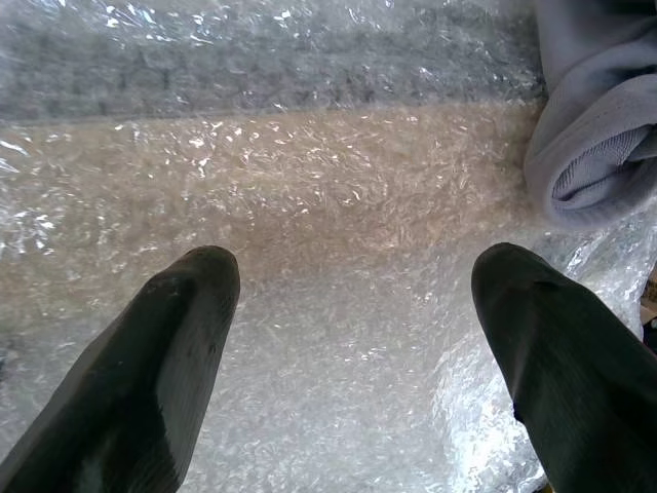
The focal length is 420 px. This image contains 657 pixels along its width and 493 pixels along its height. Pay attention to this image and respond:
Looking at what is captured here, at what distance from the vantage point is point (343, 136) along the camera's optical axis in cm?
12.6

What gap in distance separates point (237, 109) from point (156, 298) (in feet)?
0.20

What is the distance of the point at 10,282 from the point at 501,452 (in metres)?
0.25

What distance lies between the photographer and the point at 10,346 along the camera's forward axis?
0.10 meters

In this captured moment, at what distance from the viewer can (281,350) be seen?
0.15m

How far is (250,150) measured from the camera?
0.12 meters

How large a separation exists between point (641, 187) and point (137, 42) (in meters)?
0.18

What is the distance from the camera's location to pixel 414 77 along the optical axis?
0.13m

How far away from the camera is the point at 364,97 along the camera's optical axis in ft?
0.41

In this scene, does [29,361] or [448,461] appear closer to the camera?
[29,361]

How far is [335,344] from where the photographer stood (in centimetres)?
15.7

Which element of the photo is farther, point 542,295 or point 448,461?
point 448,461

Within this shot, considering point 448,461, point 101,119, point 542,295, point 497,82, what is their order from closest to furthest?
1. point 542,295
2. point 101,119
3. point 497,82
4. point 448,461

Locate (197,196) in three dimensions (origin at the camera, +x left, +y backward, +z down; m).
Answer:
(0.036, -0.111, -0.013)

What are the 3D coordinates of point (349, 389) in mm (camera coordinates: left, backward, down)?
(-7, -171, 59)

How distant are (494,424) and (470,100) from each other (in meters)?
0.18

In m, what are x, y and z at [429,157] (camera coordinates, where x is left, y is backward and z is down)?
(-0.033, -0.143, -0.030)

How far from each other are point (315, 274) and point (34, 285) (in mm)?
78

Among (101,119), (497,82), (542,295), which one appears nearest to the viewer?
(542,295)

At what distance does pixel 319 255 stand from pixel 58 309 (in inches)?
2.93

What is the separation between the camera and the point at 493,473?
24.0cm

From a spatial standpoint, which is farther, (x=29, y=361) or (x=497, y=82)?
(x=497, y=82)

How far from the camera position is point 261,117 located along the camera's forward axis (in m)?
0.11
